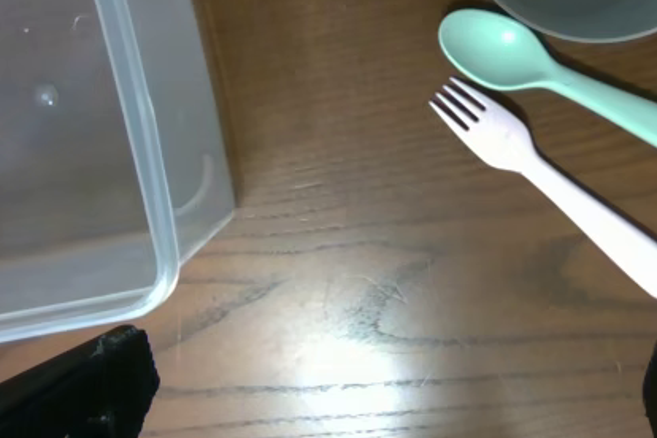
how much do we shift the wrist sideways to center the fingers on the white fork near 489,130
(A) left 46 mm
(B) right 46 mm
(B)
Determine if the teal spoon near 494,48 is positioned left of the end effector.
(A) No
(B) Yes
(A)
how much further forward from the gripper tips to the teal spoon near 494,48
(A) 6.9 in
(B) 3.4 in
(A)
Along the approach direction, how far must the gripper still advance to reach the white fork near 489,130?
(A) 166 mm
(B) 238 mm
(A)
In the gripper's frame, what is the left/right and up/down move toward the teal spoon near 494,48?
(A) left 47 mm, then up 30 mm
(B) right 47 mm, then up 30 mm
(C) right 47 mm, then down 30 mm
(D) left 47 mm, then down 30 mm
(B)
